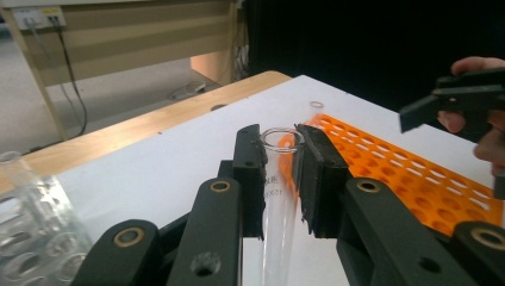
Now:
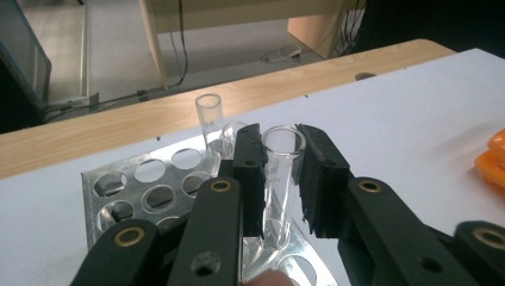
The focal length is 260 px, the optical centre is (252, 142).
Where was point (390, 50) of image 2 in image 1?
[243, 82]
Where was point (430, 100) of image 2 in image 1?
[260, 120]
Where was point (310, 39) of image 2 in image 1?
[212, 74]
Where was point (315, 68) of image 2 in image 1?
[177, 106]
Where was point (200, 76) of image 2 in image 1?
[105, 123]
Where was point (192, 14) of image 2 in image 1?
[82, 64]
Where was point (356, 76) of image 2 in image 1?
[212, 108]
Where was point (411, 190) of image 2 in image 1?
hidden
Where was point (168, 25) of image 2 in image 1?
[56, 77]
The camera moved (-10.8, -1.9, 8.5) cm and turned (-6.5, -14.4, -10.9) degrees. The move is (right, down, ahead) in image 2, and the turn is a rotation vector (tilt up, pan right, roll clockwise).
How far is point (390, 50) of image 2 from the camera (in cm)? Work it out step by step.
Match in image 1: (243, 82)
Lens distortion: small
Corrected for the turn = (243, 82) rotated by (6.5, 14.4, 10.9) degrees = (325, 53)
Disparity in x = 325 - 390 = -65 px
Pixels from centre = 325 - 252 = 73 px
Depth = (focal length * move right - pixels from centre * move ahead) / disparity = (260 * (-10.8) - 73 * 8.5) / (-65) = (-2808 - 620.5) / (-65) = -3428.5 / (-65) = 52.7 cm
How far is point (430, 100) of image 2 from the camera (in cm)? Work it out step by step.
Match in image 1: (260, 120)
Lens distortion: small
Corrected for the turn = (260, 120) rotated by (6.5, 14.4, 10.9) degrees = (335, 97)
Disparity in x = 335 - 430 = -95 px
Pixels from centre = 335 - 252 = 83 px
Depth = (focal length * move right - pixels from centre * move ahead) / disparity = (260 * (-10.8) - 83 * 8.5) / (-95) = (-2808 - 705.5) / (-95) = -3513.5 / (-95) = 37.0 cm
